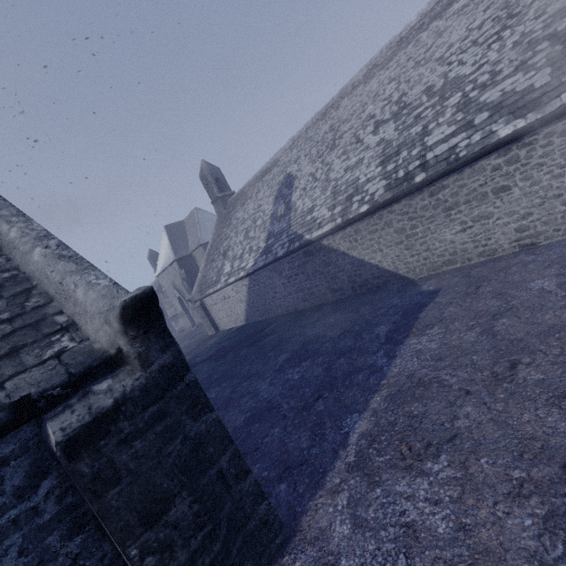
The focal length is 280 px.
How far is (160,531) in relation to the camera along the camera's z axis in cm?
256

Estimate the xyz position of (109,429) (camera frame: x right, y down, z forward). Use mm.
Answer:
(-1541, 1298, 2510)

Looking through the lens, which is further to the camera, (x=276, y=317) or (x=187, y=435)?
(x=276, y=317)

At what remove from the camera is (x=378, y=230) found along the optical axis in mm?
10008

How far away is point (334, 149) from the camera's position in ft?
43.2

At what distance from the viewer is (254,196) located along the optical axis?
63.9ft

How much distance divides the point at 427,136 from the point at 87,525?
36.5ft

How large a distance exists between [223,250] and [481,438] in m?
19.0

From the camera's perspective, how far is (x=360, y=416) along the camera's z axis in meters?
4.66

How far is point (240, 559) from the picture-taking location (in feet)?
9.57

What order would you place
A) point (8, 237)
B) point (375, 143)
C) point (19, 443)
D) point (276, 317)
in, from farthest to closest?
point (276, 317)
point (375, 143)
point (8, 237)
point (19, 443)

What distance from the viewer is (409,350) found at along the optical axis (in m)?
5.77

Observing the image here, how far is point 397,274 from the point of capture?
10250 millimetres

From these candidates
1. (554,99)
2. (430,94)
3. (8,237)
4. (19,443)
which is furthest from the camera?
(430,94)

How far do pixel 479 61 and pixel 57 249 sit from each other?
11693 millimetres

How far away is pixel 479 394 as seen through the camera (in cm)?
386

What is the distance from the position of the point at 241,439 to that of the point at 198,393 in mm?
3377

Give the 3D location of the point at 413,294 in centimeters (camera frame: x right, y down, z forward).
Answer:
(393, 36, 852)

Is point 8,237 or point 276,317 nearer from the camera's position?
point 8,237

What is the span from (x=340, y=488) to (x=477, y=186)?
806cm

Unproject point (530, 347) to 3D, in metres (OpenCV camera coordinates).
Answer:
(3.68, 0.95, 4.21)

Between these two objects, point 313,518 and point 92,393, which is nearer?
point 92,393

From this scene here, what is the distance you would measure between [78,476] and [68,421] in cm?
44
